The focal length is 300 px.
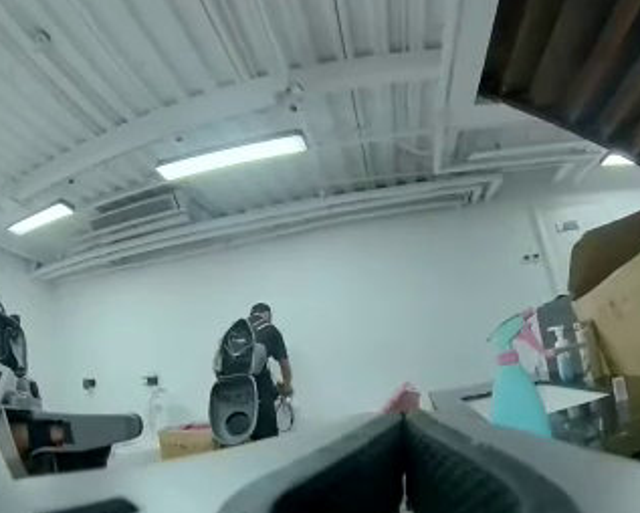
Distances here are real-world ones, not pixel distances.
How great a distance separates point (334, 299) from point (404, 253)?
829 mm

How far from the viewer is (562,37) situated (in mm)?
1152

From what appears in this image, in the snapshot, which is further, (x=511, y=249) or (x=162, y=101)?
(x=511, y=249)

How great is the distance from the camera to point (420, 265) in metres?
2.816

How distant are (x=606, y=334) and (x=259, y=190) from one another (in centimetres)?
315.0

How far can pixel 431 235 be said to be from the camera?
2.878 m

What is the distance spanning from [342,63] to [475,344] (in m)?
2.513

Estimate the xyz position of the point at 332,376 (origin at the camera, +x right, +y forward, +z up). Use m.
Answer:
(0.081, 2.753, -1.115)

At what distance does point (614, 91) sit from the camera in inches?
47.43

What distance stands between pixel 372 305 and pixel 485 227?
4.580 feet

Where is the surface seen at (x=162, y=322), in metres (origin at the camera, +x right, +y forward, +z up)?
(-1.817, 3.452, -0.722)

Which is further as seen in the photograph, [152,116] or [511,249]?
[511,249]

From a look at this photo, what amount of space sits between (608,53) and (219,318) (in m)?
3.875

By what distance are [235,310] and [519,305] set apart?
9.375 ft

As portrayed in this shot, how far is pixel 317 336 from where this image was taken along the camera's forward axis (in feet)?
9.536

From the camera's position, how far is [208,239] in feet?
11.529

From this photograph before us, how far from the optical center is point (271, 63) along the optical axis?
186.2 centimetres

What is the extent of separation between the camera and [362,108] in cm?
222.8

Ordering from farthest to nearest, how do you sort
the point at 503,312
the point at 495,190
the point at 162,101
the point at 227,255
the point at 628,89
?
the point at 227,255
the point at 495,190
the point at 503,312
the point at 162,101
the point at 628,89

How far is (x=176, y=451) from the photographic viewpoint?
216.7cm

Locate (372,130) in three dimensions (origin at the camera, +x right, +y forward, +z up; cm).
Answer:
(40.4, 244.1, 106.4)

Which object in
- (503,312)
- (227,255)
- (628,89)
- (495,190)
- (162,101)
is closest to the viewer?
(628,89)

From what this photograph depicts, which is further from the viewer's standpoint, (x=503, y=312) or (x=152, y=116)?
(x=503, y=312)
